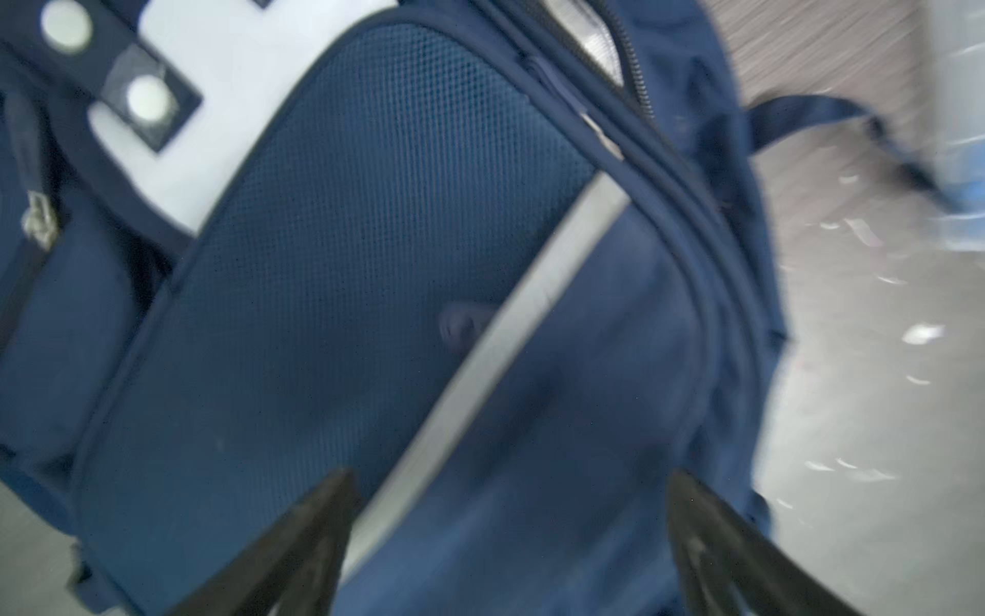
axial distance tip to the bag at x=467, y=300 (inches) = 1.3
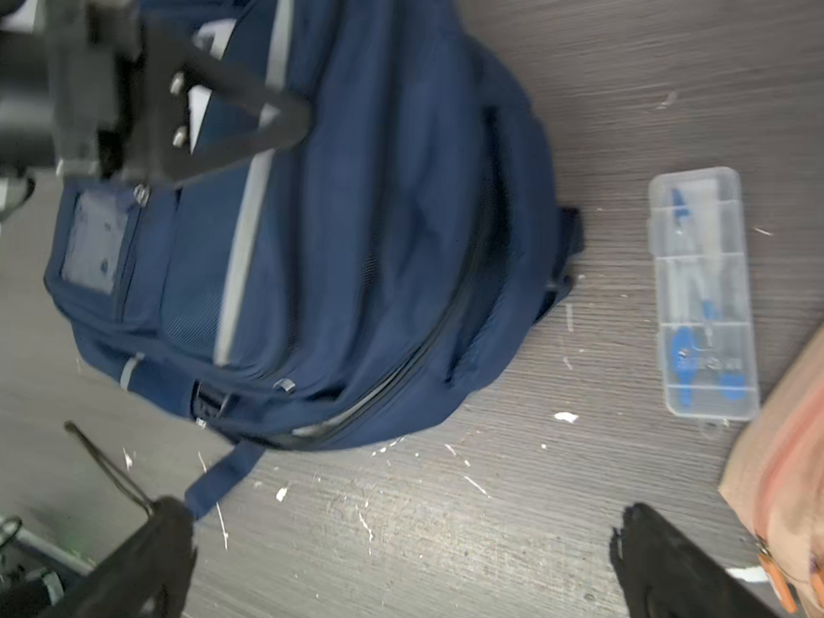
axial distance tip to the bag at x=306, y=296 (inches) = 4.7
